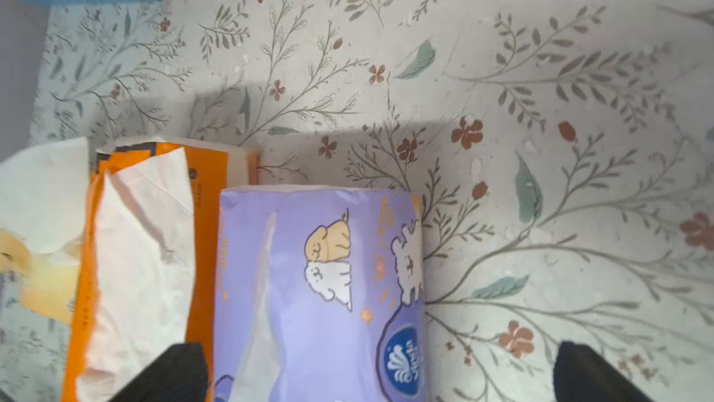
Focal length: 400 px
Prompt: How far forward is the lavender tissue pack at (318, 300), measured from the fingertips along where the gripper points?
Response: 0.064 m

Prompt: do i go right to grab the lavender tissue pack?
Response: no

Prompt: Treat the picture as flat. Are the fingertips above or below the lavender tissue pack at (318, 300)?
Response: below

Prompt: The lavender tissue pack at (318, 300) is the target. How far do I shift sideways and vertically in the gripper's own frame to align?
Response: left: 0.027 m, down: 0.046 m

